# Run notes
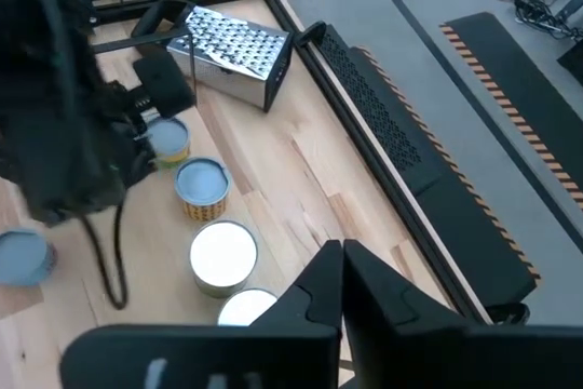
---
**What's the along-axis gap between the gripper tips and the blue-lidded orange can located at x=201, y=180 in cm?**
30.1

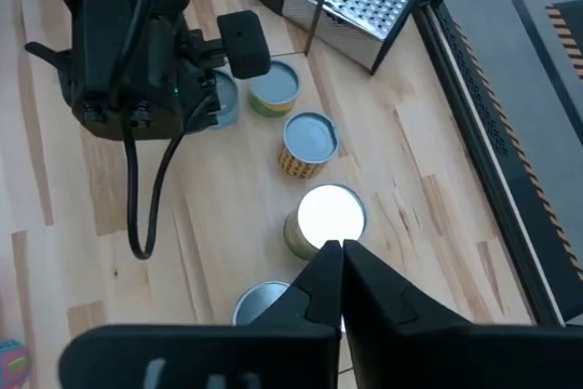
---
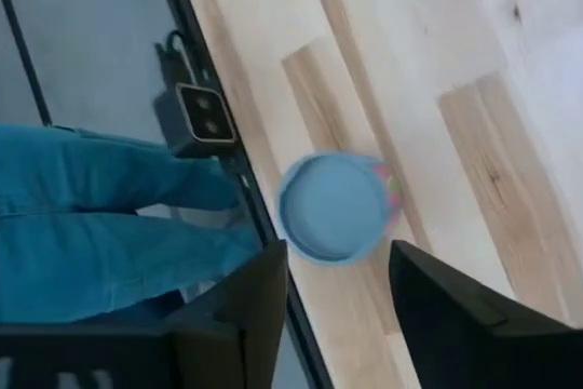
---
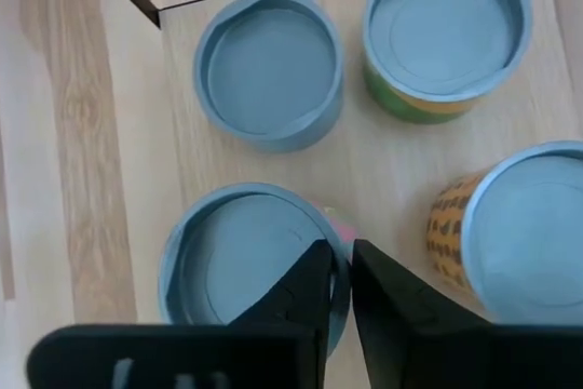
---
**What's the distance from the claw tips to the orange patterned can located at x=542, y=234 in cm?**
6.4

